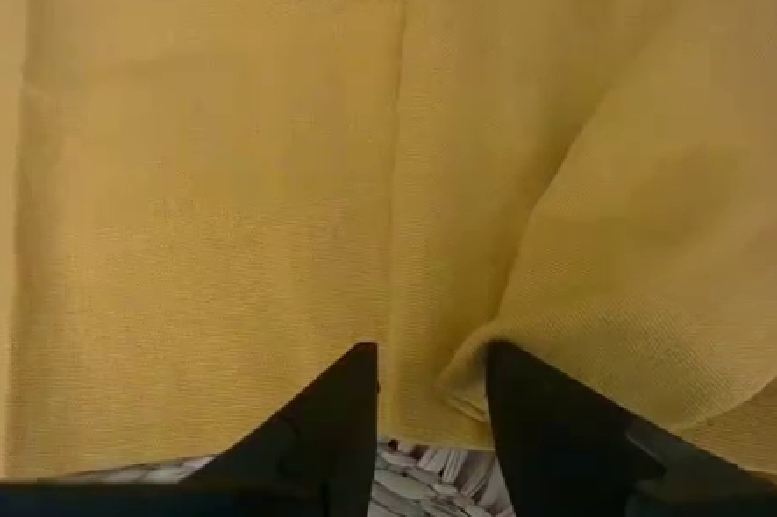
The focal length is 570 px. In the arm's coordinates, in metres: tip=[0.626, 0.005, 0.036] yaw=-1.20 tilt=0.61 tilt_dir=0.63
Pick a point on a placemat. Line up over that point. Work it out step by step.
Placemat: pixel (416, 468)
Spot straight below the gripper: (435, 367)
Gap right in the picture ≈ -0.006 m
Gap up in the picture ≈ -0.023 m
Picture right, in the arm's axes = (cos(yaw), sin(yaw)) = (cos(-1.20), sin(-1.20)) = (0.362, -0.932)
Picture up, in the arm's axes = (-sin(yaw), cos(yaw)) = (0.932, 0.362)
Move = gap right · picture right + gap up · picture up = -0.006 · (0.362, -0.932) + (-0.023) · (0.932, 0.362) = (-0.024, -0.003) m
New position = tip + move = (0.626, 0.005) + (-0.024, -0.003) = (0.602, 0.002) m
Distance to move = √((-0.024)² + (-0.003)²) = 0.024 m
Already lined up (within 0.02 m)? 0.024 ≥ 0.02, so no
